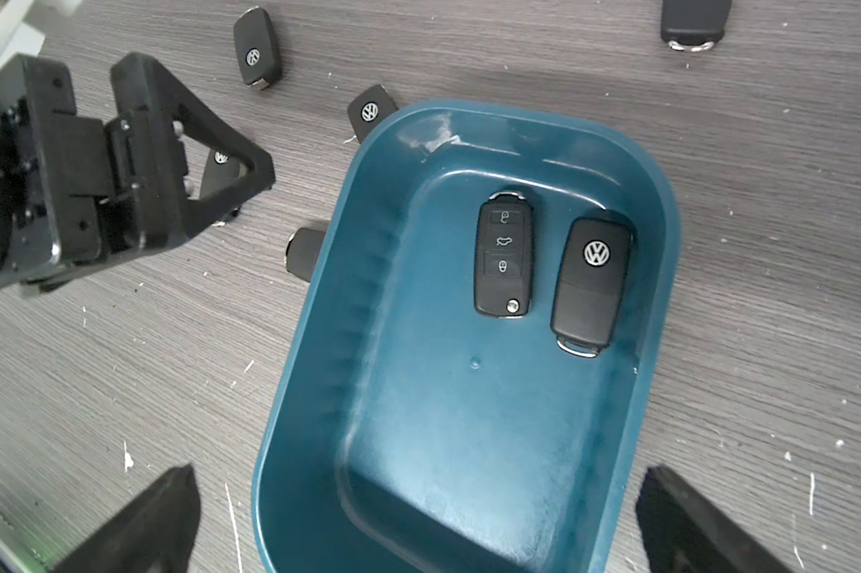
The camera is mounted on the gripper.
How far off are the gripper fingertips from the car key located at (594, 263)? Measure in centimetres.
16.7

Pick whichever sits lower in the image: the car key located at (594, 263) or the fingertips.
the fingertips

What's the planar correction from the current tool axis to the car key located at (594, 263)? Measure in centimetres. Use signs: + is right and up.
[8.2, -3.3]

